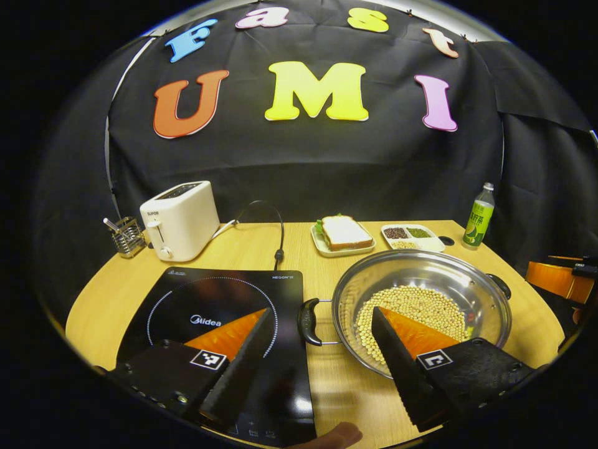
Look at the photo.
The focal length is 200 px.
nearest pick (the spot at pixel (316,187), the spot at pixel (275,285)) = spot at pixel (275,285)
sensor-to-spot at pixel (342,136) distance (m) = 0.575
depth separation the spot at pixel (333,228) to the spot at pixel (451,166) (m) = 0.089
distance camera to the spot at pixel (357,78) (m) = 0.489
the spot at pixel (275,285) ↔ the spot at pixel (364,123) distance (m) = 0.601
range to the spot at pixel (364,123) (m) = 0.552
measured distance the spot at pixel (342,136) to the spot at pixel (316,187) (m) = 0.210
